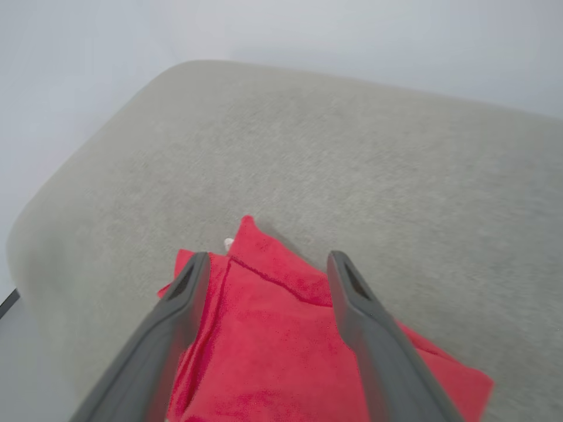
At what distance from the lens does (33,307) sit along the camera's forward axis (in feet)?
1.13

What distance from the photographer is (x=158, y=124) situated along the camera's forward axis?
1.492ft

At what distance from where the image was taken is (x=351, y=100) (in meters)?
0.36

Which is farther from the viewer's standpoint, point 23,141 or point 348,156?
point 23,141

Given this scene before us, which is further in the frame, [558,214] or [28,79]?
[28,79]

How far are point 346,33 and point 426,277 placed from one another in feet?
1.43

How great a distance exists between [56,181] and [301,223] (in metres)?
0.44

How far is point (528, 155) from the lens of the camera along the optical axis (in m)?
0.27

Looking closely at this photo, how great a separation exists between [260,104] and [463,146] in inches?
9.93

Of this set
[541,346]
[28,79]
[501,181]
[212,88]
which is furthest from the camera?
[28,79]

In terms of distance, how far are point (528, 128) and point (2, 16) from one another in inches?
35.29

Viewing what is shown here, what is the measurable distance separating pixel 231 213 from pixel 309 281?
0.421ft

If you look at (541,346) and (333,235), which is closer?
(541,346)

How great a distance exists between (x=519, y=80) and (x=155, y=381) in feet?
1.75

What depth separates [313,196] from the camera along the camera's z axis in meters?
0.29

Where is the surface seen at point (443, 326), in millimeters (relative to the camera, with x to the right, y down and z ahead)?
(111, 79, 205)

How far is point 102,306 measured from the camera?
30.6cm

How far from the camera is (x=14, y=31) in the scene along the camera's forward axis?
1.809 ft

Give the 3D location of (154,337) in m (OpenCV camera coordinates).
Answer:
(-0.032, 0.032, 0.070)

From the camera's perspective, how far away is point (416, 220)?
9.88 inches

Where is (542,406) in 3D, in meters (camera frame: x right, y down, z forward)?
(0.153, 0.115, 0.171)

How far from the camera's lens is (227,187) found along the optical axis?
1.084ft

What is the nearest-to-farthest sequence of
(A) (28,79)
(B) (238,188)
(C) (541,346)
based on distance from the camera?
(C) (541,346)
(B) (238,188)
(A) (28,79)
